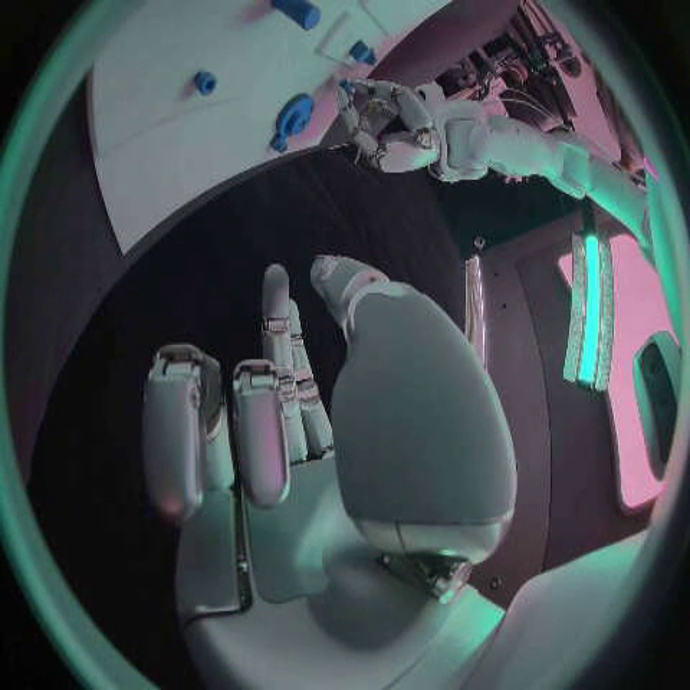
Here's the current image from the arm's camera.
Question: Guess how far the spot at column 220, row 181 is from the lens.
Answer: 19 cm

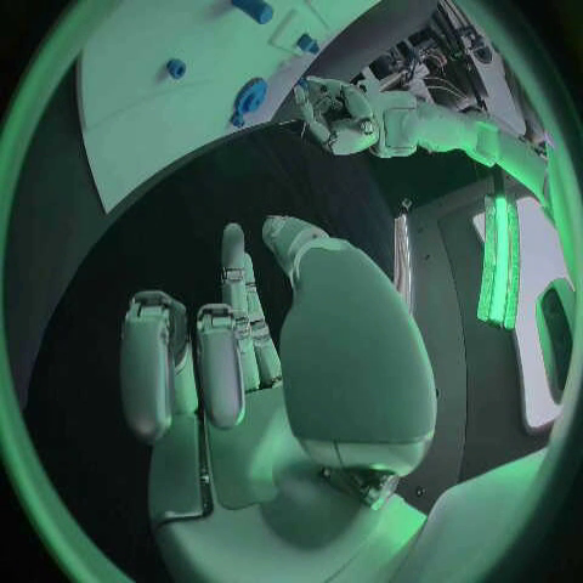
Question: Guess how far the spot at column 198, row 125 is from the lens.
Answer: 17 cm

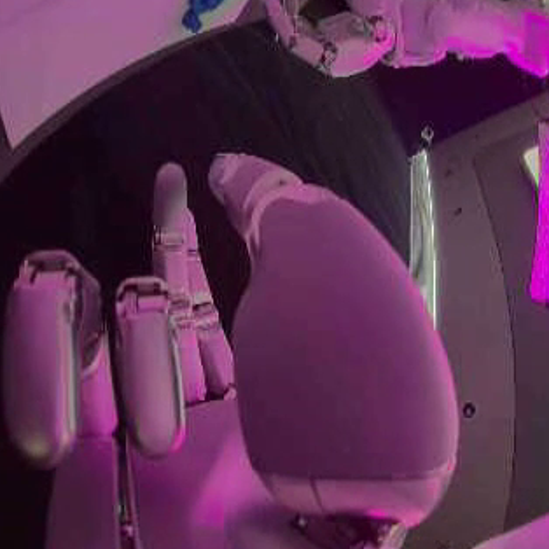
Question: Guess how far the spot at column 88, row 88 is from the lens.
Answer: 16 cm

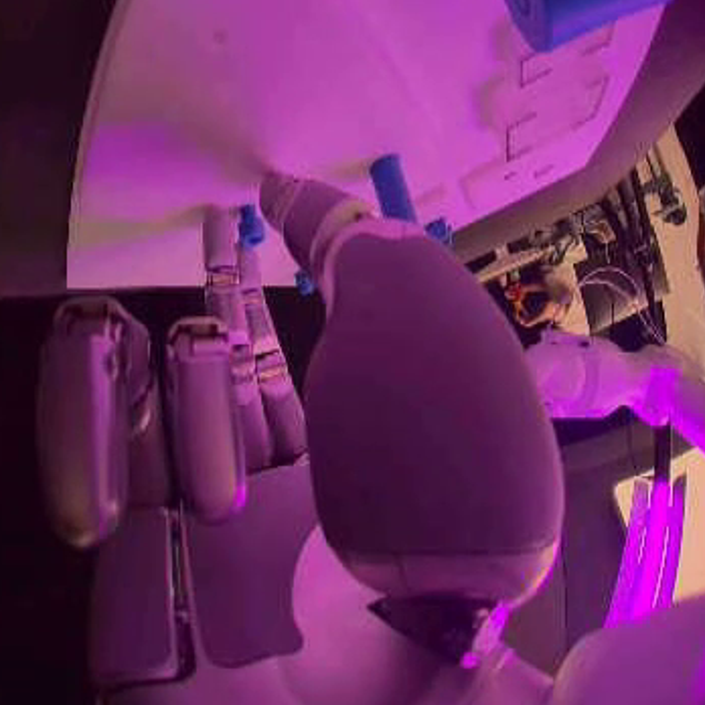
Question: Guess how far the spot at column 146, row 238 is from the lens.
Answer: 12 cm

